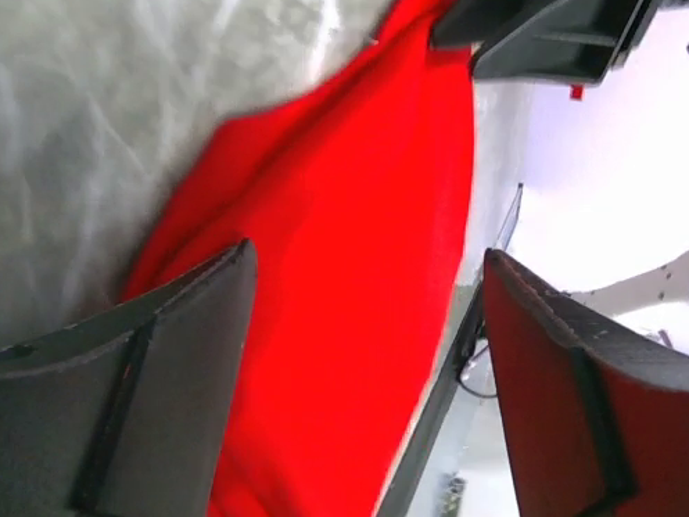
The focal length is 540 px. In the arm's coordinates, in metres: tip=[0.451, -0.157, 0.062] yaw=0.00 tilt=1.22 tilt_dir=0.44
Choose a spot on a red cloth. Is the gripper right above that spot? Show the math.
Red cloth: pixel (345, 182)
Spot straight below the gripper: (246, 228)
Gap right in the image ≈ 0.055 m
Gap up in the image ≈ -0.007 m (as if seen from straight overhead; perspective puts the point's pixel above the landing spot)
Image right, in the arm's axes = (cos(yaw), sin(yaw)) = (cos(0.00), sin(0.00)) = (1.000, 0.000)
Image up, in the arm's axes = (-sin(yaw), cos(yaw)) = (0.000, 1.000)
Move = gap right × image right + gap up × image up = 0.055 × (1.000, 0.000) + (-0.007) × (0.000, 1.000) = (0.055, -0.007) m
Goal = tip + move = (0.451, -0.157) + (0.055, -0.007) = (0.506, -0.164) m
Distance to move = √(0.055² + (-0.007)²) = 0.055 m
Lined up (within 0.02 m)? 0.055 ≥ 0.02, so no
